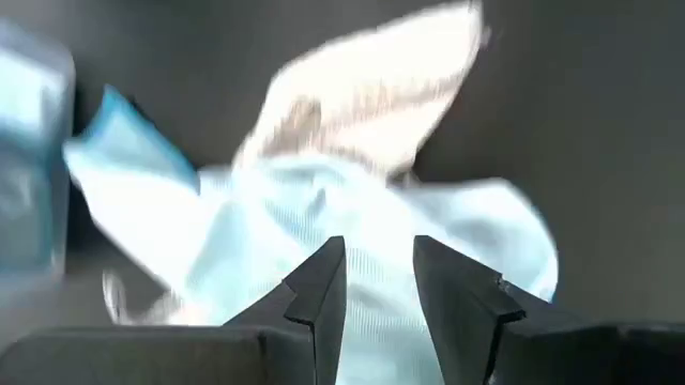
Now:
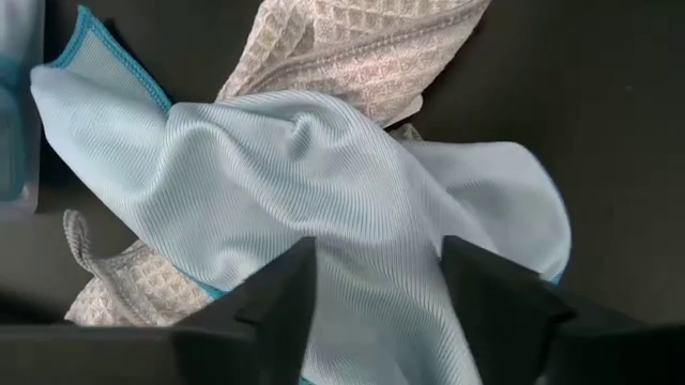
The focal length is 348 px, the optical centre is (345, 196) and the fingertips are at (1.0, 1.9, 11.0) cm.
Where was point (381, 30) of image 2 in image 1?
[378, 104]
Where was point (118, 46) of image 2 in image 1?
[142, 121]
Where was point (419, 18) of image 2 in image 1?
[409, 94]
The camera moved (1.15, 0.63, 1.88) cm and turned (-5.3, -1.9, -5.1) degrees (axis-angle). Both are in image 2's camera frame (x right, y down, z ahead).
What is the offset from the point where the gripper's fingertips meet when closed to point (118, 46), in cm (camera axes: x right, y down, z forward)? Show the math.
In image 1: (142, 121)
Lens distortion: small
Corrected for the turn = (142, 121) rotated by (5.3, 1.9, 5.1) degrees = (161, 71)
Shift in x = 161 - 118 = 43 px
Pixels from centre = 161 - 345 = -184 px
Depth = (focal length * move right - pixels from centre * move ahead) / shift = (348 * 1.15 - (-184) * 1.88) / 43 = (400.2 - (-345.92)) / 43 = 746.12 / 43 = 17.4 cm
Right of the camera: about -11.6 cm
Down from the camera: about -7.6 cm
From the fingertips = (right, down, depth) - fingertips = (-11.6, -7.6, 17.4) - (1.0, 1.9, 11.0) = (-12.6, -9.5, 6.4) cm
Between the fingers? no
